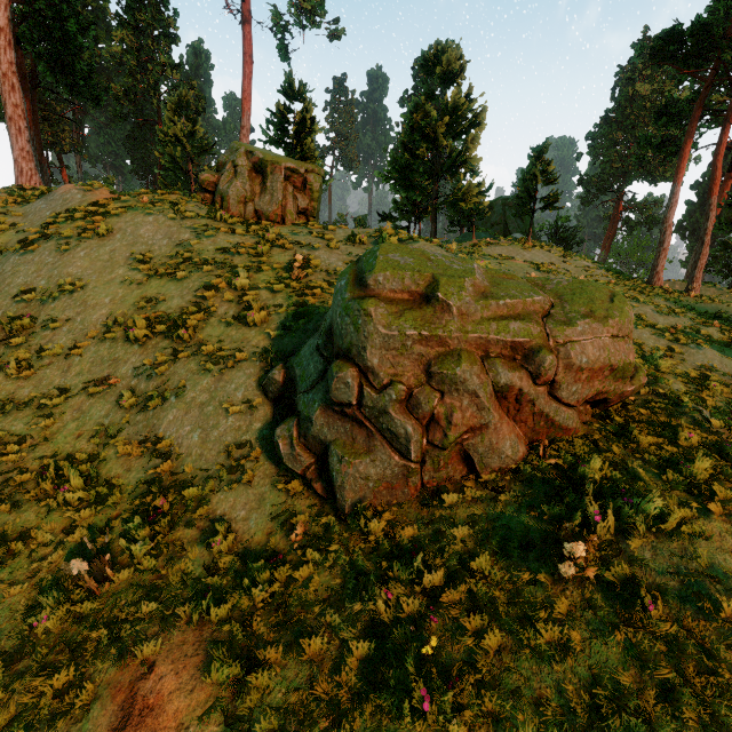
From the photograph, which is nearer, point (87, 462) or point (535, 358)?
point (535, 358)

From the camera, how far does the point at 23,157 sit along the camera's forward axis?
17172mm

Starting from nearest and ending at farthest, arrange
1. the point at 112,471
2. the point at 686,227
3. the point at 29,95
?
1. the point at 112,471
2. the point at 29,95
3. the point at 686,227

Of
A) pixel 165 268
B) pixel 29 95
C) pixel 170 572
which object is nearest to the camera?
pixel 170 572

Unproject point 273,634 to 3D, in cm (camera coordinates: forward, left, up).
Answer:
(439, 111, -322)

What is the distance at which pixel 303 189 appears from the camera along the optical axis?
14.3m

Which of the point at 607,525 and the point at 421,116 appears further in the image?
the point at 421,116

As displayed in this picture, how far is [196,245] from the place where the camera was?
10.6 metres

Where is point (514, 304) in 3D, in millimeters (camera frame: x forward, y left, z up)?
(5551, -2246, 928)

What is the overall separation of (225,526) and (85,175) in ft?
323

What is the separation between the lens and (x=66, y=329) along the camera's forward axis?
8.62 metres

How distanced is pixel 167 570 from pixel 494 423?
16.8ft

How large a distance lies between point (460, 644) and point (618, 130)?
247 ft

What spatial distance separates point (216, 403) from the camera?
7.17 metres

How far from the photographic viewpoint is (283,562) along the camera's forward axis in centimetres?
529

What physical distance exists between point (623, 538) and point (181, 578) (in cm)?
592

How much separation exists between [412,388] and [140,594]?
4.68 metres

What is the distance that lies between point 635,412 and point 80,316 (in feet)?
40.4

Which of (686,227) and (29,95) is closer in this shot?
(29,95)

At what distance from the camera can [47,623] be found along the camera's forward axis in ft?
15.4

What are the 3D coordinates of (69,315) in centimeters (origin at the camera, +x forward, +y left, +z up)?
(888, 720, 123)

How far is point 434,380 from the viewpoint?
16.6 ft

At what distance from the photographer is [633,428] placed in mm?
6012
